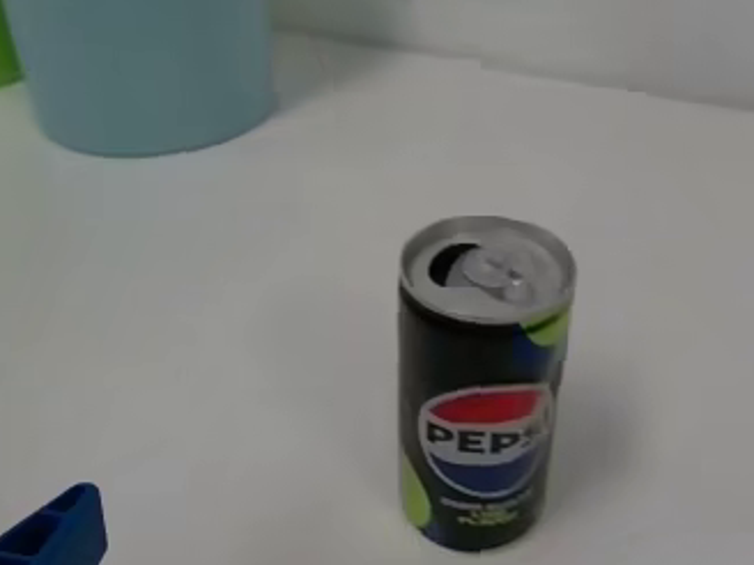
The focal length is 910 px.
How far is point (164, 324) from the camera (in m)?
0.40
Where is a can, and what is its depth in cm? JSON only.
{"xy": [479, 327], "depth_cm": 24.7}
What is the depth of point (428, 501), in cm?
29.4
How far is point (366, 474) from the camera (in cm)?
33.0
